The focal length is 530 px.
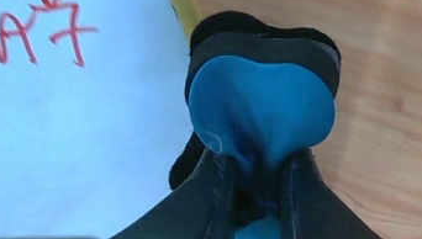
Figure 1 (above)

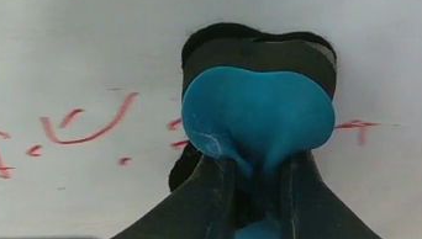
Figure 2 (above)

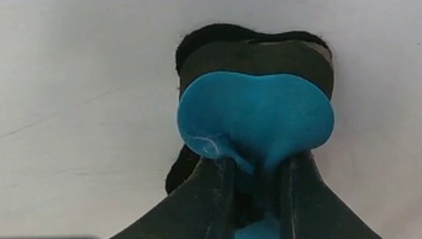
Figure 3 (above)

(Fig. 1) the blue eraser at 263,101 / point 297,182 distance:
1.9 centimeters
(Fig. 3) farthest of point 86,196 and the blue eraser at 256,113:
point 86,196
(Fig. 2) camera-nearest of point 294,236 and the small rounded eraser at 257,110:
point 294,236
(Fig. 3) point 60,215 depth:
18.9 centimeters
